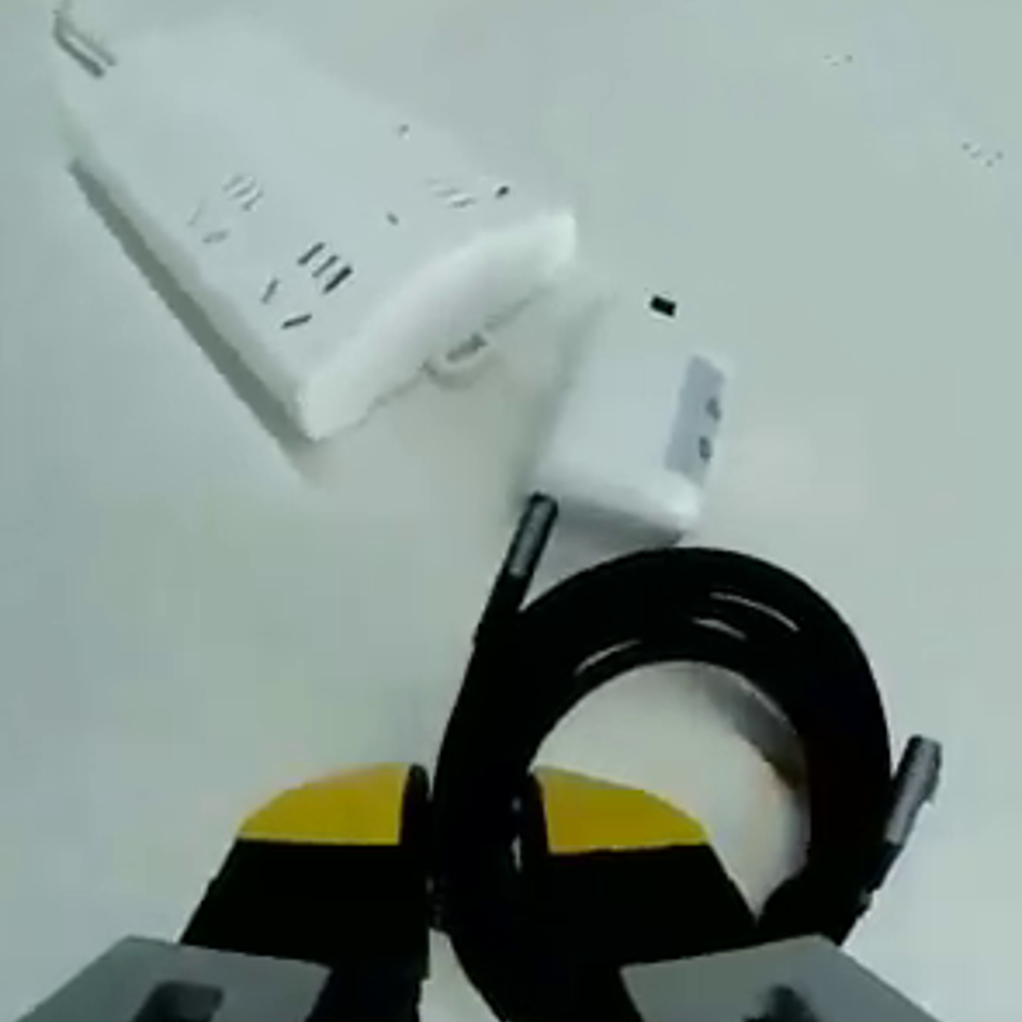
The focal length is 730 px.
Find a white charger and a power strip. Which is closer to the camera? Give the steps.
White charger: pixel (628, 455), depth ≈ 13.6 cm
Power strip: pixel (344, 247), depth ≈ 17.6 cm
Compare the depths: 13.6 < 17.6
Answer: white charger
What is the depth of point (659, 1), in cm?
30.1
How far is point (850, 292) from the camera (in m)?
0.20
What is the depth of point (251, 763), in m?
0.15
